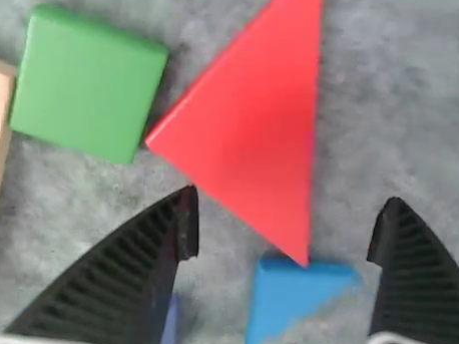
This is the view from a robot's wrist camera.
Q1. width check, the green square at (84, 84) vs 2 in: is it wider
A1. No

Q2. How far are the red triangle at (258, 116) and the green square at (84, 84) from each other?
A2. ~1.9 in

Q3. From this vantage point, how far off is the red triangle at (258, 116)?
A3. ~4.9 in

